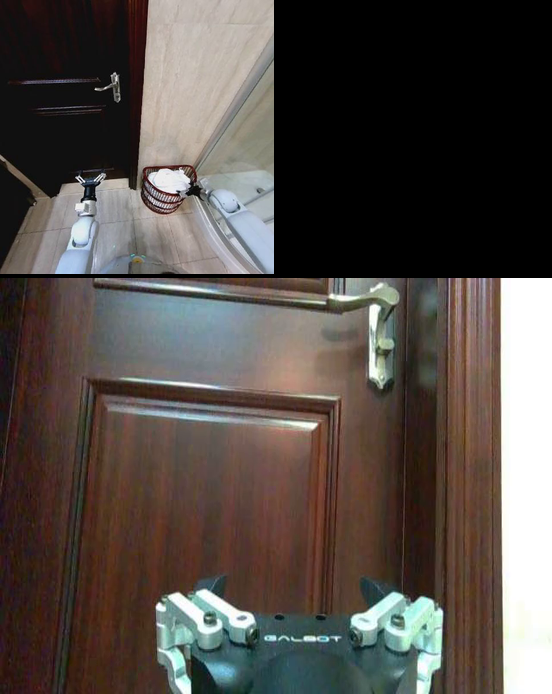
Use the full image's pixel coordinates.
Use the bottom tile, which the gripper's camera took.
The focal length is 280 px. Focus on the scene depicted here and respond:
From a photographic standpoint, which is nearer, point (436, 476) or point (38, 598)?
point (436, 476)

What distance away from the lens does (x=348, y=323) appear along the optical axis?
0.511 meters

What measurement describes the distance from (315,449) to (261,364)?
0.148m

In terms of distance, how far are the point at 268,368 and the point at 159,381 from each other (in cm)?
19.2

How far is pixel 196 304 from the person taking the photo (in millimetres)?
508

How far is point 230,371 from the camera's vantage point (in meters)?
0.499

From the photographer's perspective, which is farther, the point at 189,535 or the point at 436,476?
the point at 189,535

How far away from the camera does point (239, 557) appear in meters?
0.478

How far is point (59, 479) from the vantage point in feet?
1.558

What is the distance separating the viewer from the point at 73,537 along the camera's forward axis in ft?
1.541

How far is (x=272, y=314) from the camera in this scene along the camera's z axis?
1.673ft

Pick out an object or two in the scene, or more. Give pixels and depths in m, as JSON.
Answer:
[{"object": "door", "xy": [206, 504], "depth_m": 0.482}, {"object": "handle", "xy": [373, 318], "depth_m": 0.501}]

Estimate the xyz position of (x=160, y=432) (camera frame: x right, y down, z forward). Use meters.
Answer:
(-0.209, -0.073, 0.490)

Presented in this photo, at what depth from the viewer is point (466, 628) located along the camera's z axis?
353 millimetres

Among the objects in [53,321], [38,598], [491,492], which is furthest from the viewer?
[53,321]

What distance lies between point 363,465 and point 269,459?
163 millimetres

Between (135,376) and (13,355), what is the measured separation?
0.198 metres

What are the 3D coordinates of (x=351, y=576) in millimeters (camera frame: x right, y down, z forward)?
(122, 111, 476)
